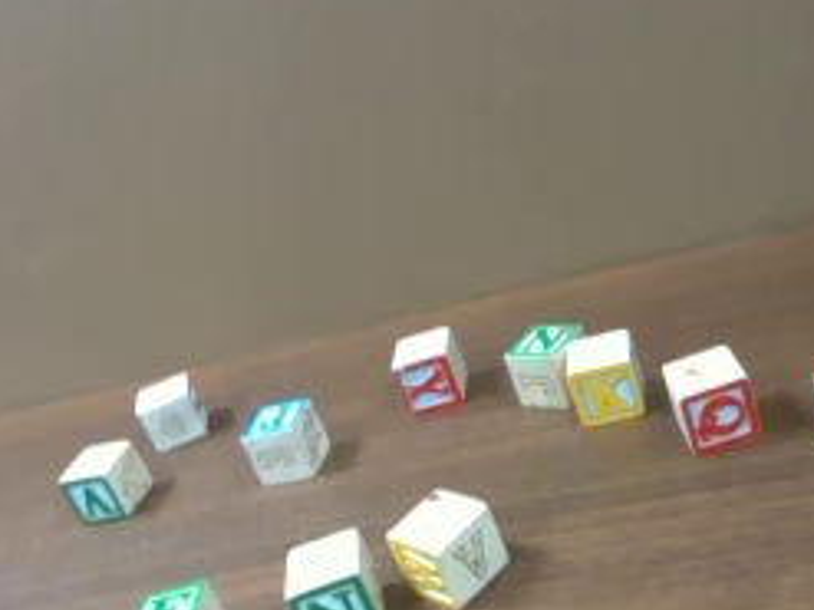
check: width of the animal cube at (443,539) < 20 millimetres? Write 1 for yes and 0 for no.
Answer:
0
Compute the depth of the animal cube at (443,539) in camera coordinates. No need to be exact. Don't use digits.
Answer:
four hundred millimetres
How long would a straight line from the red-lettered cube at (706,380) to the animal cube at (443,539) be? No need to be exact. Don't use digits.
Answer:
one hundred twenty-five millimetres
